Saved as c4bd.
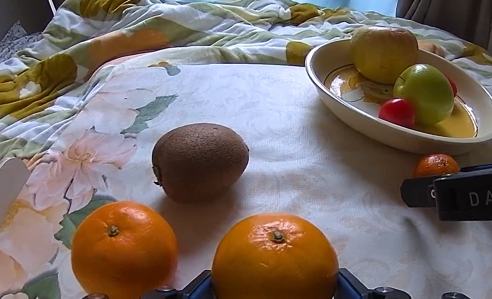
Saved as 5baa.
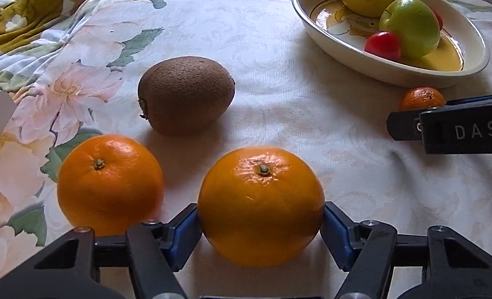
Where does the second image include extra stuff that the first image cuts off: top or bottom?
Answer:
bottom
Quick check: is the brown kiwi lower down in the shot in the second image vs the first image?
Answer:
no
